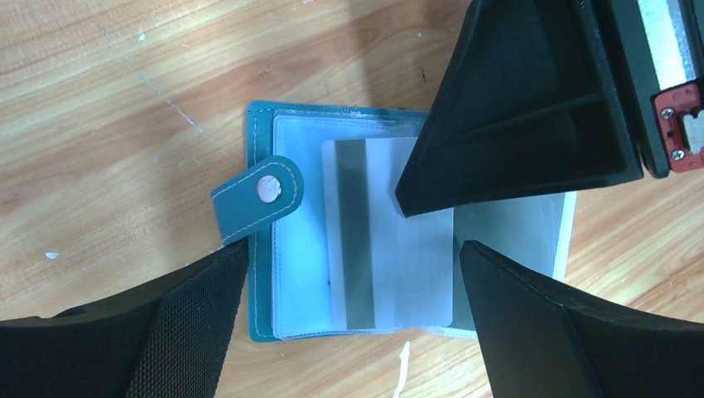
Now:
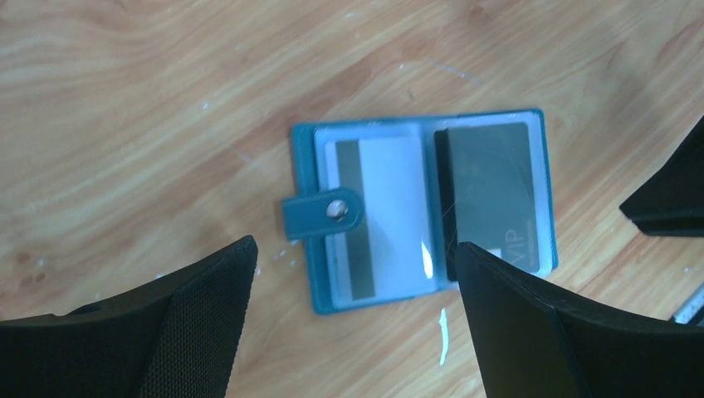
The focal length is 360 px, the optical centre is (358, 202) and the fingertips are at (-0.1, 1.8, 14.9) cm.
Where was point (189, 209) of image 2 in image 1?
[104, 173]
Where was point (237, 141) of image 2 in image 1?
[180, 94]
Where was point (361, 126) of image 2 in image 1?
[341, 114]
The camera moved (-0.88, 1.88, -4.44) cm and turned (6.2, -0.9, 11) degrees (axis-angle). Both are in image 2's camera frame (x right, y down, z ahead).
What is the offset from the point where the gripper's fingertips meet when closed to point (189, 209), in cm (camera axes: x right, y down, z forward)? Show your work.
Match in image 1: (104, 173)
Lens distortion: small
Without the rotation = (104, 173) rotated by (-6.2, 0.9, -11) degrees = (114, 260)
Disparity in x = 114 − 189 = -75 px
Pixels from centre = 114 − 358 = -244 px
Depth = (focal length × move right − pixels from centre × move ahead) / disparity = (360 × (-0.88) − (-244) × (-4.44)) / (-75) = (-316.8 − 1083.36) / (-75) = -1400.16 / (-75) = 18.7 cm
Right of the camera = (x − centre x) × depth / focal length = (189 − 358) × 18.7 / 360 = -8.8 cm
Down from the camera = (y − centre y) × depth / focal length = (209 − 202) × 18.7 / 360 = 0.4 cm
From the fingertips = (right, down, depth) − fingertips = (-8.8, 0.4, 18.7) − (-0.1, 1.8, 14.9) = (-8.7, -1.4, 3.8) cm
If I closed now, would that point be between the fingertips? no
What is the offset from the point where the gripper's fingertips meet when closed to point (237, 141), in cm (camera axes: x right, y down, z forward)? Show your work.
Match in image 1: (180, 94)
Lens distortion: small
Without the rotation = (180, 94) rotated by (-6.2, 0.9, -11) degrees = (177, 170)
Disparity in x = 177 − 237 = -60 px
Pixels from centre = 177 − 358 = -181 px
Depth = (focal length × move right − pixels from centre × move ahead) / disparity = (360 × (-0.88) − (-181) × (-4.44)) / (-60) = (-316.8 − 803.64) / (-60) = -1120.44 / (-60) = 18.7 cm
Right of the camera = (x − centre x) × depth / focal length = (237 − 358) × 18.7 / 360 = -6.3 cm
Down from the camera = (y − centre y) × depth / focal length = (141 − 202) × 18.7 / 360 = -3.2 cm
From the fingertips = (right, down, depth) − fingertips = (-6.3, -3.2, 18.7) − (-0.1, 1.8, 14.9) = (-6.2, -5.0, 3.8) cm
If I closed now, would that point be between the fingertips? no
